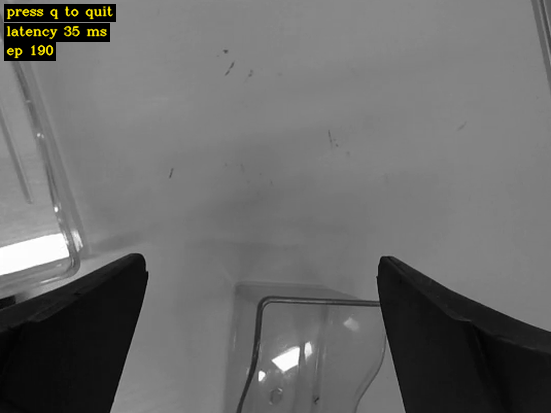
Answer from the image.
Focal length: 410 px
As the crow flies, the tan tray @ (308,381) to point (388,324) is 173 mm.
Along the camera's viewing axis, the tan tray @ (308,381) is 285 mm out.
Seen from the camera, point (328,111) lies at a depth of 294 mm.
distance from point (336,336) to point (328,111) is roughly 163 mm
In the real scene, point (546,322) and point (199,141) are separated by 348 mm, point to point.
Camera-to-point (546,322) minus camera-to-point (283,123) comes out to 81 mm.
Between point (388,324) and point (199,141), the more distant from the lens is point (199,141).
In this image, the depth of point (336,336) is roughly 293 mm.
